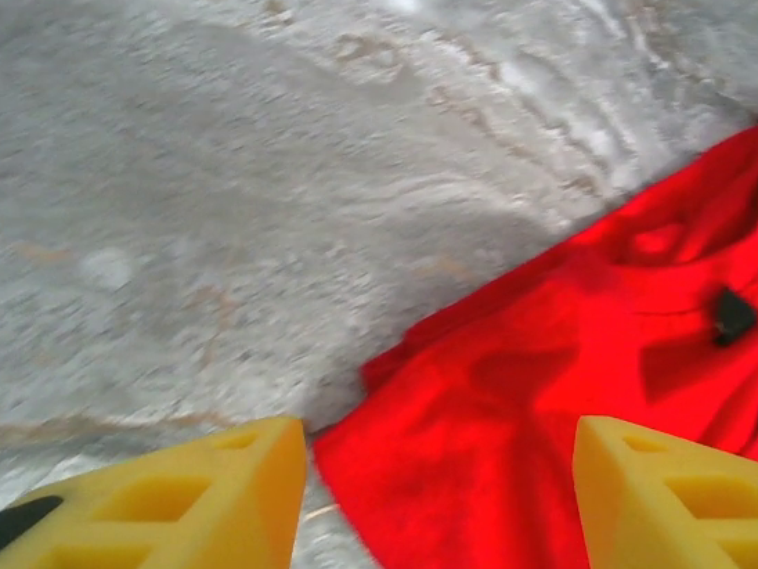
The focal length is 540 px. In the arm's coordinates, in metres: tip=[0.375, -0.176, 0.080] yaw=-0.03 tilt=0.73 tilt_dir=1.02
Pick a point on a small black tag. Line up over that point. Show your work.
Small black tag: at (733, 317)
Going straight down, the gripper lands at: (353, 409)
Error right in the picture: about 0.117 m
Error up in the picture: about 0.025 m
Picture right, in the arm's axes = (cos(yaw), sin(yaw)) = (cos(-0.03), sin(-0.03)) = (1.000, -0.030)
Picture up, in the arm's axes = (-sin(yaw), cos(yaw)) = (0.030, 1.000)
Move = error right * picture right + error up * picture up = 0.117 * (1.000, -0.030) + 0.025 * (0.030, 1.000) = (0.118, 0.021) m
Goal = tip + move = (0.375, -0.176) + (0.118, 0.021) = (0.493, -0.155) m
Length of the move = sqrt(0.118^2 + 0.021^2) = 0.120 m
Lined up before moving (within 0.02 m)? 0.120 >= 0.02, so no
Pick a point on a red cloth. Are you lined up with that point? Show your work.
Red cloth: at (447, 470)
Going straight down, the gripper lands at: (353, 409)
Error right in the picture: about 0.023 m
Error up in the picture: about -0.016 m
Picture right, in the arm's axes = (cos(yaw), sin(yaw)) = (cos(-0.03), sin(-0.03)) = (1.000, -0.030)
Picture up, in the arm's axes = (-sin(yaw), cos(yaw)) = (0.030, 1.000)
Move = error right * picture right + error up * picture up = 0.023 * (1.000, -0.030) + (-0.016) * (0.030, 1.000) = (0.023, -0.017) m
Goal = tip + move = (0.375, -0.176) + (0.023, -0.017) = (0.398, -0.193) m
Length of the move = sqrt(0.023^2 + (-0.017)^2) = 0.029 m
Lined up (within 0.02 m)? 0.029 >= 0.02, so no
